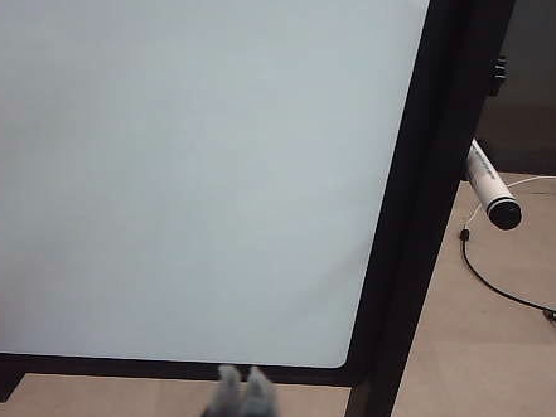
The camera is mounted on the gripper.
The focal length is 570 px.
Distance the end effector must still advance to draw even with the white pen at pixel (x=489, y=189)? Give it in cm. That'd be 18.8 cm.
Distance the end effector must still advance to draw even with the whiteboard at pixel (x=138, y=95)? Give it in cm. That'd be 21.4 cm.
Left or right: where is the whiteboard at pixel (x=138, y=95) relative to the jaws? That's left.
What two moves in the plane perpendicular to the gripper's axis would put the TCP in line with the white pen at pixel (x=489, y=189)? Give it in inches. The alignment correction needed for the white pen at pixel (x=489, y=189) in the tool frame is 4.2 in to the right and 3.3 in down.
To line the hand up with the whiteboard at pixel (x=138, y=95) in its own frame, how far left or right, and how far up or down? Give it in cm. Go 7.8 cm to the left and 4.3 cm down.
